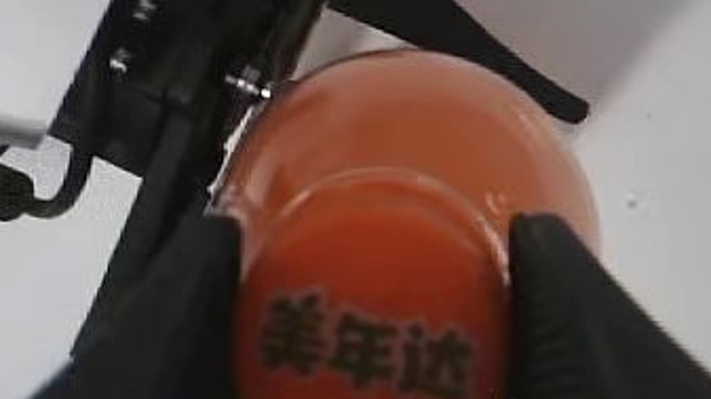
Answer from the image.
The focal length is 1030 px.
Operator: What's the range from the camera to the orange cap at column 368, row 328?
(A) 2.3 inches
(B) 4.0 inches
Robot: B
